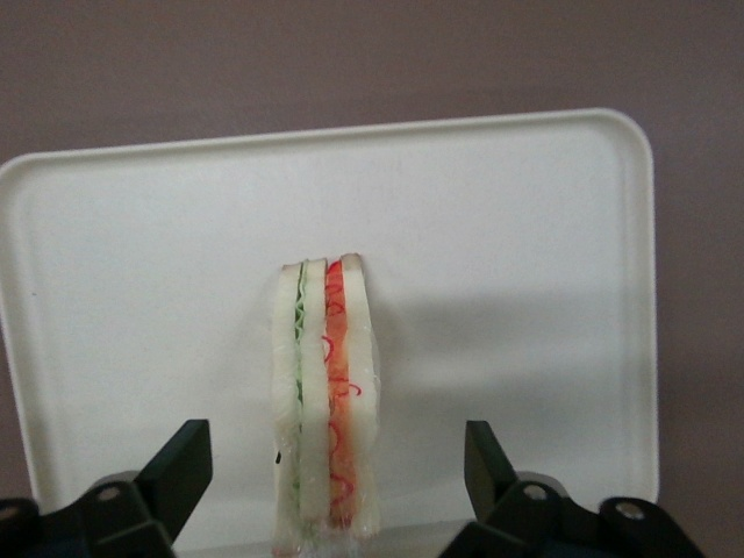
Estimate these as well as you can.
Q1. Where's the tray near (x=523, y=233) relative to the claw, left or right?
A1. Right.

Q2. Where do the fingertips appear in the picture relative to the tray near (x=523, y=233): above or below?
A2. Below.

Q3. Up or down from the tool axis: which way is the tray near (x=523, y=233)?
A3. Up.

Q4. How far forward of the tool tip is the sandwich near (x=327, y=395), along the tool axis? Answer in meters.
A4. 0.041 m.

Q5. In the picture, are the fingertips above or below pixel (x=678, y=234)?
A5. Below.

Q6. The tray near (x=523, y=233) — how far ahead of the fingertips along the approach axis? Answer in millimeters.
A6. 120 mm.

